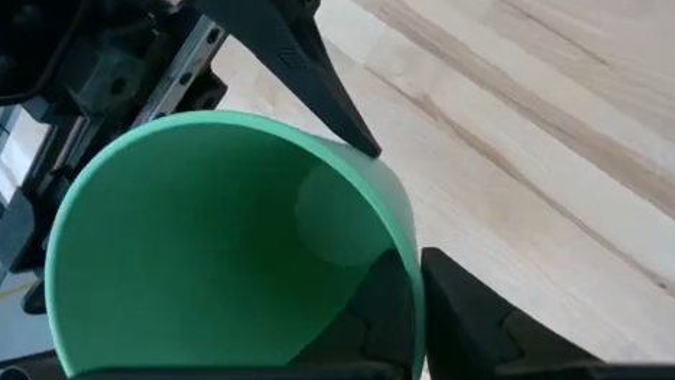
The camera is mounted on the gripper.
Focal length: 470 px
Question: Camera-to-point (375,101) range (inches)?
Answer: 18.4 inches.

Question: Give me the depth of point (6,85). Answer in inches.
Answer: 6.3 inches.

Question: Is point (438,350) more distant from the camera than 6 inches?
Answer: No.

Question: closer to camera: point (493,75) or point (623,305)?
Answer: Point (623,305).

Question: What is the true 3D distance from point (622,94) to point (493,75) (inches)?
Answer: 4.1 inches.

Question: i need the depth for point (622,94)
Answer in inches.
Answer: 14.0 inches.

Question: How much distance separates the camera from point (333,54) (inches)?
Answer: 19.5 inches.

